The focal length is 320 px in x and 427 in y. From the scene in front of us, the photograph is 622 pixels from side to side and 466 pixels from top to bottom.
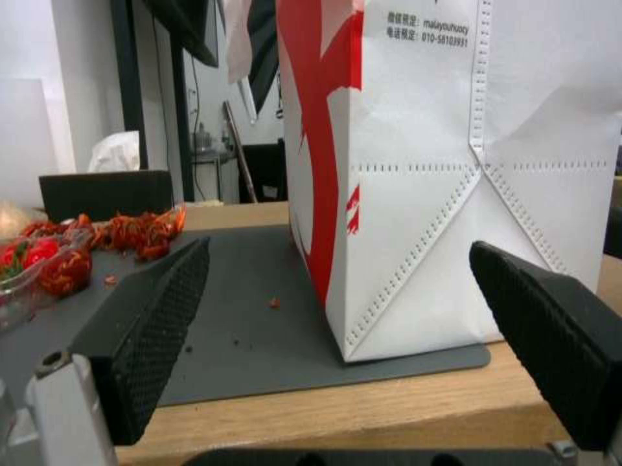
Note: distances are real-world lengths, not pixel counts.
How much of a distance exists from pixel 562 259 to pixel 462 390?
0.365ft

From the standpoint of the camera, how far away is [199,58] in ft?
4.726

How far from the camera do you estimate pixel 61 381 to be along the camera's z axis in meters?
0.066

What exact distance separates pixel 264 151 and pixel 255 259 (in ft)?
7.876

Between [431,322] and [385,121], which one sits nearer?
[385,121]

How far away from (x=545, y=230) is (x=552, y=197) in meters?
0.018

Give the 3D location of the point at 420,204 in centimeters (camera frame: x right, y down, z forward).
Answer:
(6.8, -1.4, 19.8)

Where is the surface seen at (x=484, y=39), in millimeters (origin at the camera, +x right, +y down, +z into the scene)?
(103, -88, 189)

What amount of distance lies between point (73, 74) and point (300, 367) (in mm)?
852

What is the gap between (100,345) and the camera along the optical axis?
7.3cm

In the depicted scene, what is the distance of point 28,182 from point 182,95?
68.7 centimetres

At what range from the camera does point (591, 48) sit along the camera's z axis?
200 mm

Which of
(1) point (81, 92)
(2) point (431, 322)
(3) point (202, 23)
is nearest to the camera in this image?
(2) point (431, 322)

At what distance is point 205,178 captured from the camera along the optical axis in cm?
184.7

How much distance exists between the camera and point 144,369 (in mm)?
81

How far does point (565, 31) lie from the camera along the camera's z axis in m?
0.196

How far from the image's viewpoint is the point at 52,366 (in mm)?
69

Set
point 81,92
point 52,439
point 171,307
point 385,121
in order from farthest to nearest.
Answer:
point 81,92, point 385,121, point 171,307, point 52,439

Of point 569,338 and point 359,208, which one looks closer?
point 569,338

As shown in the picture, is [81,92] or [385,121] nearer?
[385,121]

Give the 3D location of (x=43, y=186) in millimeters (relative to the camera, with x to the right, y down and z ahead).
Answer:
(-552, -74, 645)

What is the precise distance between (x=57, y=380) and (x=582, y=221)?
294 mm

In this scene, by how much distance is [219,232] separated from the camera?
21.18 inches
